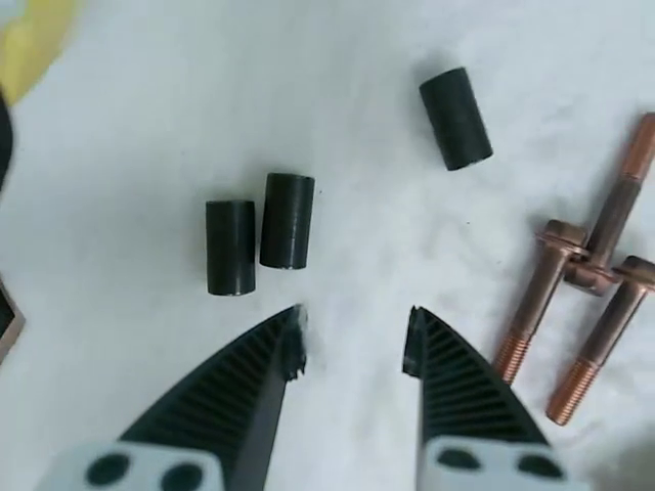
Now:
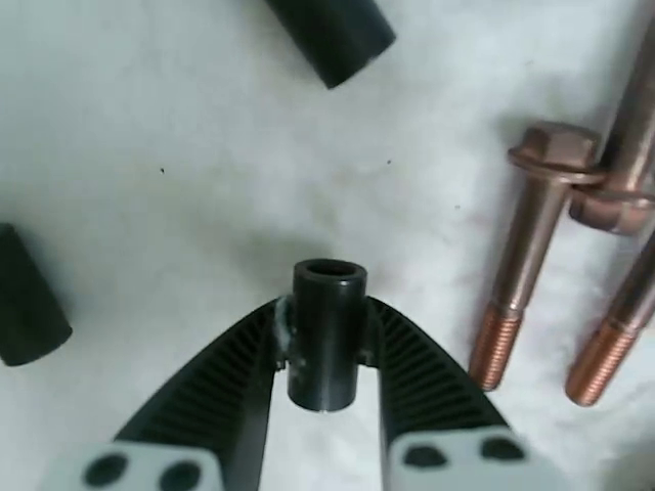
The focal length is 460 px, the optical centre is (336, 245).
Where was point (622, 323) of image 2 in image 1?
[590, 361]
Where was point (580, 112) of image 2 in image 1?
[576, 219]
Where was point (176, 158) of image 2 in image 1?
[338, 189]
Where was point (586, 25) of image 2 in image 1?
[584, 176]
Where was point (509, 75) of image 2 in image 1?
[541, 192]
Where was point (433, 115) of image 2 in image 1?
[496, 203]
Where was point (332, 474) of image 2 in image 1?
[366, 458]
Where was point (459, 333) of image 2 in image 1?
[483, 352]
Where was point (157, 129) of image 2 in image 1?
[333, 169]
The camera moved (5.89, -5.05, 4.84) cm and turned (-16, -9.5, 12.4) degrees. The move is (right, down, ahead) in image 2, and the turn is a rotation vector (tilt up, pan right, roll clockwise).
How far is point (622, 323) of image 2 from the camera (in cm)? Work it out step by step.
Same point in image 1: (590, 361)
Lens distortion: small
Corrected for the turn = (590, 361) rotated by (16, 9.5, -12.4) degrees = (703, 165)
Shift in y = 165 - 323 = -158 px
Pixels from centre = 165 - 245 = -80 px
Depth = (focal length × move down - pixels from centre × move ahead) / shift = (460 × (-5.05) - (-80) × 4.84) / (-158) = (-2323 - (-387.2)) / (-158) = -1935.8 / (-158) = 12.3 cm
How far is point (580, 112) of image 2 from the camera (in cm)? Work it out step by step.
Same point in image 1: (576, 219)
Lens distortion: small
Corrected for the turn = (576, 219) rotated by (16, 9.5, -12.4) degrees = (679, 2)
Shift in y = 2 - 112 = -110 px
Pixels from centre = 2 - 245 = -243 px
Depth = (focal length × move down - pixels from centre × move ahead) / shift = (460 × (-5.05) - (-243) × 4.84) / (-110) = (-2323 - (-1176.12)) / (-110) = -1146.88 / (-110) = 10.4 cm
